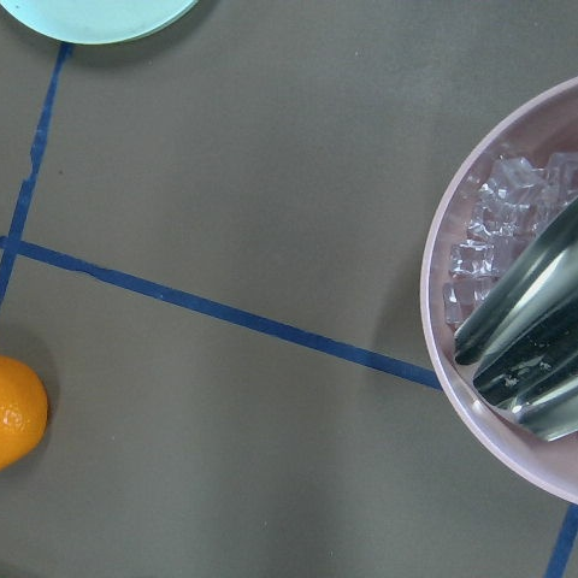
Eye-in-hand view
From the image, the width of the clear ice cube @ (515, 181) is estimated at 2.9 cm.
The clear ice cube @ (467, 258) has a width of 2.1 cm.
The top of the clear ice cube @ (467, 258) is 3.5 cm above the table.
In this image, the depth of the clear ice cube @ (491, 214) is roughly 31.0 cm.
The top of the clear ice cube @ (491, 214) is 3.9 cm above the table.
